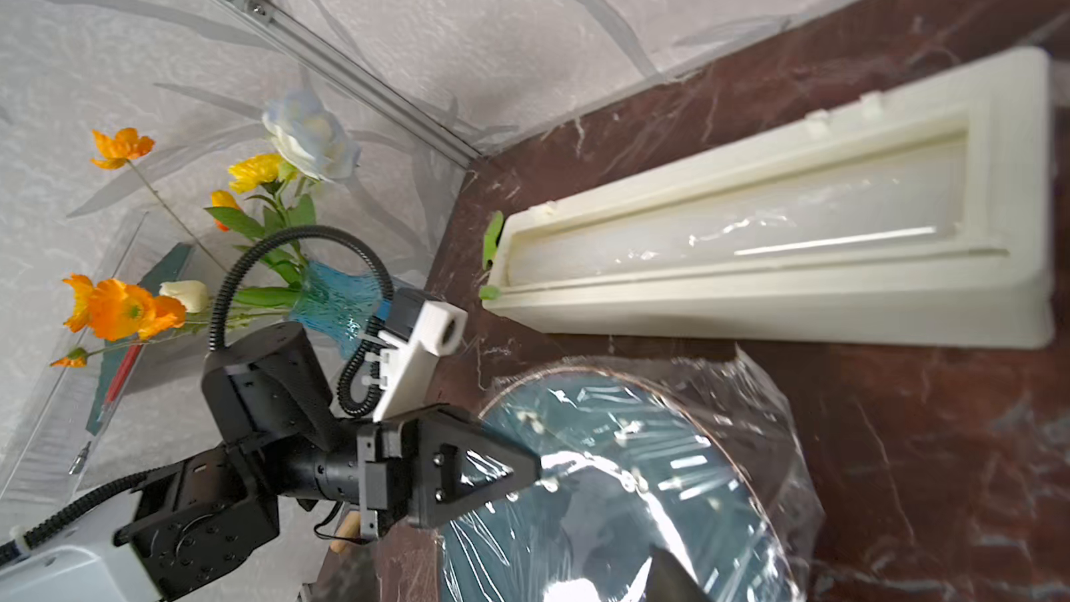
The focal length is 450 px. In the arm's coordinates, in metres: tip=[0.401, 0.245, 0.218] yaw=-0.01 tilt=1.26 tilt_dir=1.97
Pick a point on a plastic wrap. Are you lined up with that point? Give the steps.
Plastic wrap: at (665, 444)
Spot straight below the gripper: (793, 599)
Gap right in the image ≈ -0.037 m
Gap up in the image ≈ 0.062 m
Image right, in the arm's axes = (cos(yaw), sin(yaw)) = (cos(-0.01), sin(-0.01)) = (1.000, -0.010)
Image up, in the arm's axes = (-sin(yaw), cos(yaw)) = (0.010, 1.000)
Move = gap right · image right + gap up · image up = -0.037 · (1.000, -0.010) + 0.062 · (0.010, 1.000) = (-0.036, 0.062) m
Goal = tip + move = (0.401, 0.245) + (-0.036, 0.062) = (0.365, 0.307) m
Distance to move = √((-0.036)² + 0.062²) = 0.072 m
Lined up (within 0.02 m)? 0.072 ≥ 0.02, so no
